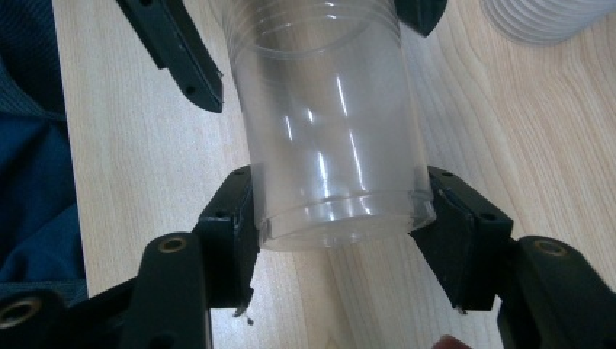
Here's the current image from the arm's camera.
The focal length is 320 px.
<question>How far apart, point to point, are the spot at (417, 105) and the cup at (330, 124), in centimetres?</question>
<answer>13.4</answer>
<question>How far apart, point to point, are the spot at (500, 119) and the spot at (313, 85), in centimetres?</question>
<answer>16.3</answer>
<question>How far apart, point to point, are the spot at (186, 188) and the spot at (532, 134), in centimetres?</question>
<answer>20.9</answer>
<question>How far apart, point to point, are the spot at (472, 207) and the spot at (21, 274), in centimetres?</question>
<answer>27.2</answer>
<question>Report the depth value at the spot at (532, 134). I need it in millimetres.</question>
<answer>191</answer>
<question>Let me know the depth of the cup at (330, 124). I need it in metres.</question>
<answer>0.076</answer>
